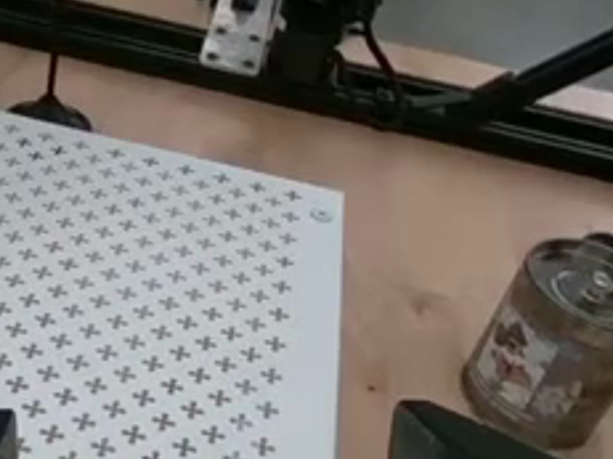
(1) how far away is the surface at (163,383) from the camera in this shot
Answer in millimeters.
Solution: 277 mm
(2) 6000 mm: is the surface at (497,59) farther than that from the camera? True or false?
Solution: false
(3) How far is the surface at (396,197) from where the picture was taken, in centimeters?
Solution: 67 cm
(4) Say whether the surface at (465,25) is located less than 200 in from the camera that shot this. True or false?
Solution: true
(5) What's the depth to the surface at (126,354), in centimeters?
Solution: 28 cm
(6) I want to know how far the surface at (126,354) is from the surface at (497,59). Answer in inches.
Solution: 114 in
